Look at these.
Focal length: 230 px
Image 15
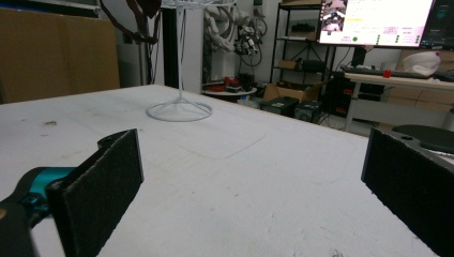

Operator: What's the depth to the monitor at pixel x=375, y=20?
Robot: 1.43 m
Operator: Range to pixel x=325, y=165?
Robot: 0.31 m
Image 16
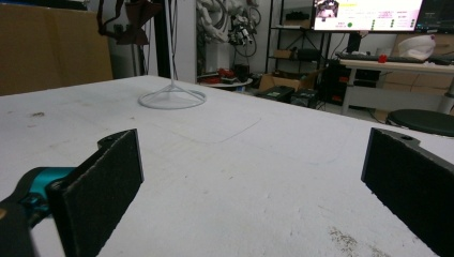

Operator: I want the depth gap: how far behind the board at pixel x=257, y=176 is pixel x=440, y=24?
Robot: 1.11 m
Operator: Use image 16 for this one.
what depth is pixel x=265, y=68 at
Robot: 3.47 m
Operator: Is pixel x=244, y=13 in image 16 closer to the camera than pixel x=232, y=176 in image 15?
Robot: no
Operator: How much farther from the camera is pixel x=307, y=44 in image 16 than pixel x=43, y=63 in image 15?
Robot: 1.43 m
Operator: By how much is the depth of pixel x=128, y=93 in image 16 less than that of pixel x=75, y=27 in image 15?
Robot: 1.16 m
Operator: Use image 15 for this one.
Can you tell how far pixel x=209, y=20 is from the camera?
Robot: 2.75 m
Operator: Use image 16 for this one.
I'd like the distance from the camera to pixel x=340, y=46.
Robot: 2.78 m
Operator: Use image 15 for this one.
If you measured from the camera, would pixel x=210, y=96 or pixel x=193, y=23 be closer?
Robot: pixel x=193, y=23
